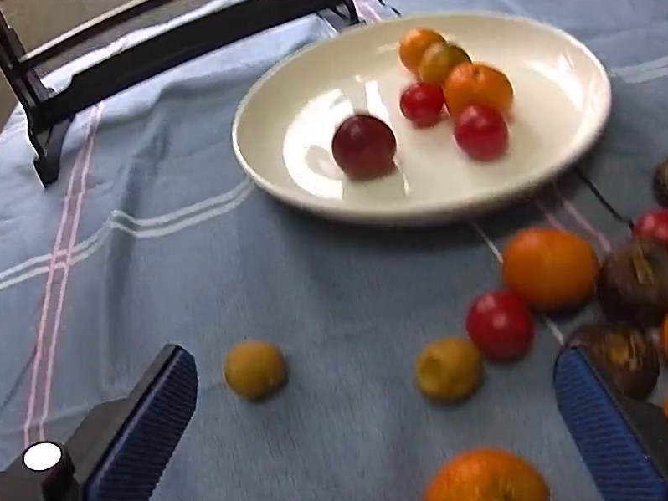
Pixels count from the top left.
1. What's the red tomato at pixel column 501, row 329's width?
27 millimeters
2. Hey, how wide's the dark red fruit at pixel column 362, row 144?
38 millimeters
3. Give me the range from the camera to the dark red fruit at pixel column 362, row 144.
297 millimeters
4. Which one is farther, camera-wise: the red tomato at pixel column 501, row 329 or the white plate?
The white plate
